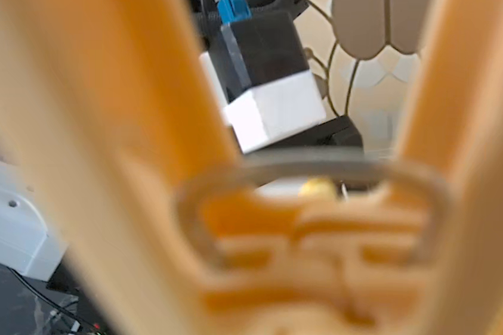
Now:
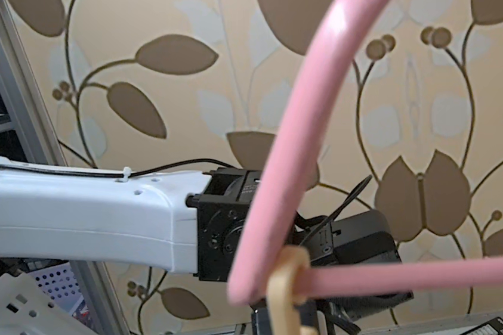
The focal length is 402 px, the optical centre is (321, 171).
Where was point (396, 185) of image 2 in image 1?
out of view
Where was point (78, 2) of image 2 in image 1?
out of view
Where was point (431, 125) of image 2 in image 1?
out of view
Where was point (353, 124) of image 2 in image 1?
out of view
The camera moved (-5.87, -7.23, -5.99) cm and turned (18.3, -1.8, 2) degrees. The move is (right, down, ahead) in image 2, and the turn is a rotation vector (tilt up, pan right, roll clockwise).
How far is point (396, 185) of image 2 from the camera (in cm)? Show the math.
In image 1: out of view, so can't triangulate
Depth by eye ≈ 63.4 cm
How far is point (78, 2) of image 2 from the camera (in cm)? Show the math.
In image 1: out of view, so can't triangulate
Depth by eye ≈ 56.1 cm
